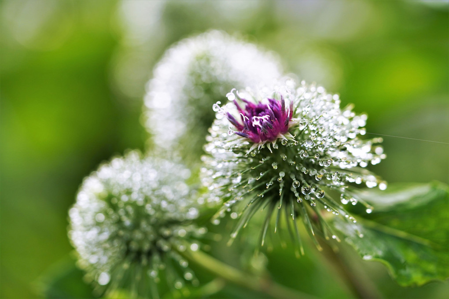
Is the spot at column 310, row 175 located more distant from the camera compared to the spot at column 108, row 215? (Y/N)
N
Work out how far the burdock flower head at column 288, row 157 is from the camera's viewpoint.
3.9 in
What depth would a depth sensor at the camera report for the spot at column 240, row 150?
4.0 in
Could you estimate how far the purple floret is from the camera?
3.8 in
